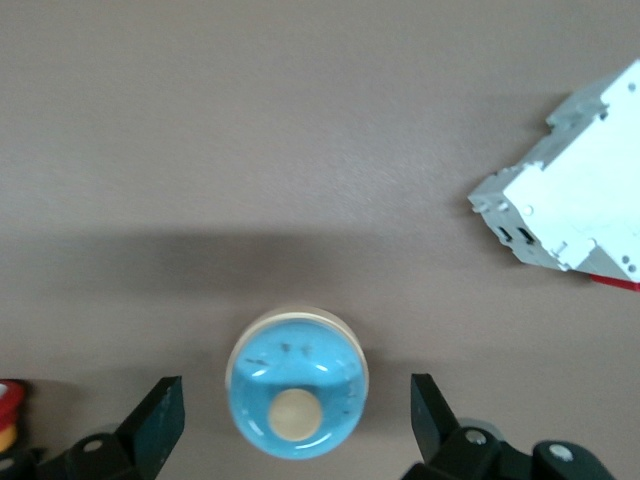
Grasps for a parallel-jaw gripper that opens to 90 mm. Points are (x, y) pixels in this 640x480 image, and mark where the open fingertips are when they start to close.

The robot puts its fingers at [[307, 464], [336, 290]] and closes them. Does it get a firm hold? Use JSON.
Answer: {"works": true}

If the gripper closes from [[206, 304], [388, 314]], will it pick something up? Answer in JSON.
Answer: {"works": false, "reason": "slips"}

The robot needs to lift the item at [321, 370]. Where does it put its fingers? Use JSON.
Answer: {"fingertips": [[208, 366], [390, 378]]}

